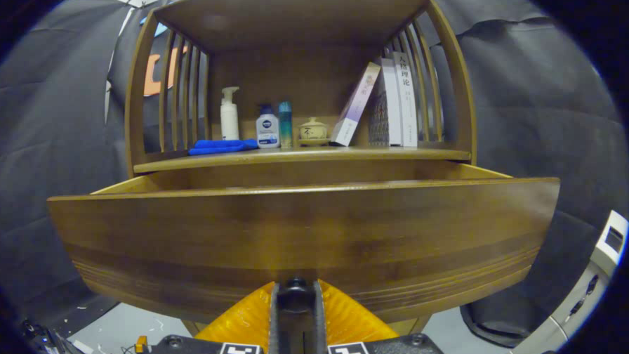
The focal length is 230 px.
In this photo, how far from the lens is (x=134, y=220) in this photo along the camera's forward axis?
0.127m

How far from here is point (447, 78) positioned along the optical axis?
829mm

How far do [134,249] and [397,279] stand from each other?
0.705 ft

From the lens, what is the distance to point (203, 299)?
140 mm

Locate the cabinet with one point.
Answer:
(293, 15)

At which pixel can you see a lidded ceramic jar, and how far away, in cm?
(313, 130), 55.0 cm

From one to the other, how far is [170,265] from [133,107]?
1.051ft

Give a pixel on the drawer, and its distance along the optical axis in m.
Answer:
(304,239), 0.140 m

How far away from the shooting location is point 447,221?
0.145m

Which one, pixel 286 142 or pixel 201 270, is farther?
pixel 286 142

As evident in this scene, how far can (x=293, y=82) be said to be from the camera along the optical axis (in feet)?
1.962

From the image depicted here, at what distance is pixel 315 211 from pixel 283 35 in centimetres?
60.4

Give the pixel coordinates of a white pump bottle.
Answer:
(229, 114)

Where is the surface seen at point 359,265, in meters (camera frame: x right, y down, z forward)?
(0.032, 0.071, 0.145)

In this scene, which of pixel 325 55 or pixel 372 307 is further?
pixel 325 55

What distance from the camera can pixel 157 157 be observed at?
349 mm

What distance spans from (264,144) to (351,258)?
0.504 metres

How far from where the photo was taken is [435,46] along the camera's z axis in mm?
826

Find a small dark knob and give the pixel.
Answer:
[295,286]

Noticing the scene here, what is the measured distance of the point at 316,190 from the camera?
136 millimetres

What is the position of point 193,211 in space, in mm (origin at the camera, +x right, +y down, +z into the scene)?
(-78, 24, 130)

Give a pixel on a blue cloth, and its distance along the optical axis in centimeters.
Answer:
(222,145), 48.2 centimeters

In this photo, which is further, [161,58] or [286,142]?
[161,58]
